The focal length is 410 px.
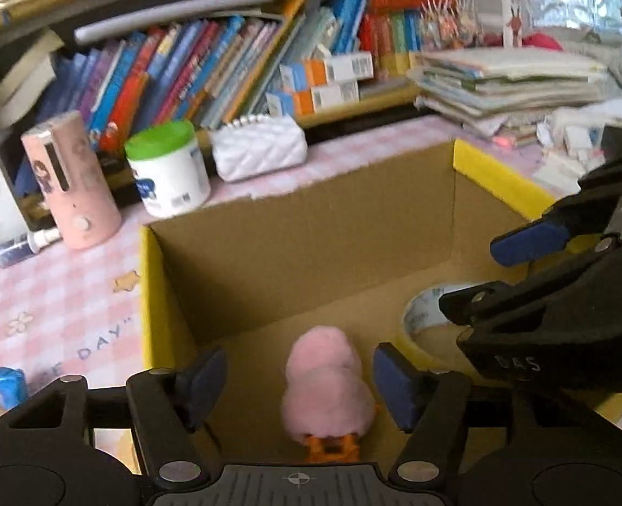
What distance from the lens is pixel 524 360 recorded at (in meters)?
0.11

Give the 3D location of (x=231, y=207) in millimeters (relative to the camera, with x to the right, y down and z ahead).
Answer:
(-53, -30, 265)

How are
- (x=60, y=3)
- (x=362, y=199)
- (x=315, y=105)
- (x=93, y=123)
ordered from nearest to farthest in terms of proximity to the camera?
(x=362, y=199) < (x=60, y=3) < (x=93, y=123) < (x=315, y=105)

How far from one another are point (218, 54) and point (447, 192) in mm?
452

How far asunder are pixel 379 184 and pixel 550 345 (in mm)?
210

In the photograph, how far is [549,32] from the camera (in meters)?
1.06

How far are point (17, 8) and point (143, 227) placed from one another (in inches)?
16.49

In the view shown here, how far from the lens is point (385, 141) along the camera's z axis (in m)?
0.61

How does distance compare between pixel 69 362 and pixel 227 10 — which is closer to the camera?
pixel 69 362

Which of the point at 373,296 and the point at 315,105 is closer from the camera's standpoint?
the point at 373,296

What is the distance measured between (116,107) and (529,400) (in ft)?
2.11

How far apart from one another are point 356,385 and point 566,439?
0.16m

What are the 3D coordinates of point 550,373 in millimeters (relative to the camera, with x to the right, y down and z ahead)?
(70, 35, 100)

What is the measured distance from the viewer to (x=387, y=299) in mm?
332

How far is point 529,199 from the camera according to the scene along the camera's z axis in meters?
0.23

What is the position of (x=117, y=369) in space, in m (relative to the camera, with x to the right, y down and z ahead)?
(-0.164, 0.099, 0.309)

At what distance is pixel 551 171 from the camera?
481 mm

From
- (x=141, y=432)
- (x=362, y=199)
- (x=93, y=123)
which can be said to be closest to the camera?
(x=141, y=432)

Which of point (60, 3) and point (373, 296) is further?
point (60, 3)

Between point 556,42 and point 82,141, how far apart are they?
939 mm

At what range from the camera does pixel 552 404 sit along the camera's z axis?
0.251ft

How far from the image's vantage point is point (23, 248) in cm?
46.8

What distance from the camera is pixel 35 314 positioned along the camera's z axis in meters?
0.38
